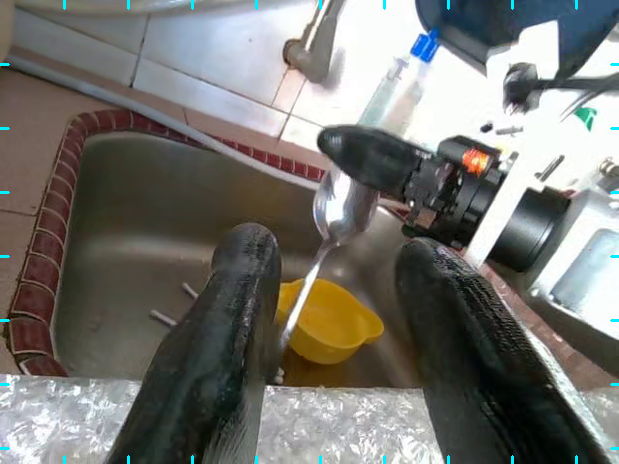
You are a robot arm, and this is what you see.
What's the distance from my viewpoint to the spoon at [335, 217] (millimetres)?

About 242 millimetres

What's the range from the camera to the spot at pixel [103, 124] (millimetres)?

About 349 millimetres

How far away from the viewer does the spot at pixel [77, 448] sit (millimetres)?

About 102 millimetres

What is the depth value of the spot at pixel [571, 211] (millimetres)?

About 183 millimetres

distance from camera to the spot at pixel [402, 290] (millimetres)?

About 96 millimetres

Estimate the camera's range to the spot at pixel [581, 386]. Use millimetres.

About 367 millimetres

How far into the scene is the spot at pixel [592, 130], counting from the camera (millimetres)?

About 683 millimetres

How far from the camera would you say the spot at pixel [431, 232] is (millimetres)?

About 231 millimetres

